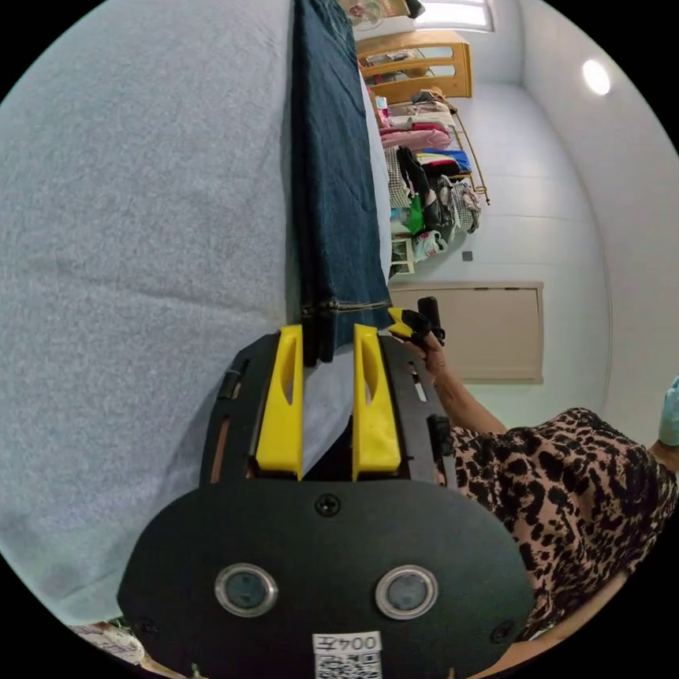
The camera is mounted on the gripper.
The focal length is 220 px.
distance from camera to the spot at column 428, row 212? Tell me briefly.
The z-distance from the camera to the spot at column 428, row 212 is 7.1 ft.

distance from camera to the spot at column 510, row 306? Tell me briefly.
The z-distance from the camera to the spot at column 510, row 306 is 8.0 ft.

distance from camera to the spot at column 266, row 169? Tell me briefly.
The z-distance from the camera to the spot at column 266, row 169 is 0.6 ft.

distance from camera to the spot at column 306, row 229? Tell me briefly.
The z-distance from the camera to the spot at column 306, row 229 is 0.7 ft.

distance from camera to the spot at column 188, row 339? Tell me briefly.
The z-distance from the camera to the spot at column 188, row 339 is 0.4 ft.

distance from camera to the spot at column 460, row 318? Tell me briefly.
The z-distance from the camera to the spot at column 460, row 318 is 8.9 ft.

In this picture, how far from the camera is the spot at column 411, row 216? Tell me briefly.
The spot at column 411, row 216 is at a depth of 7.3 ft.

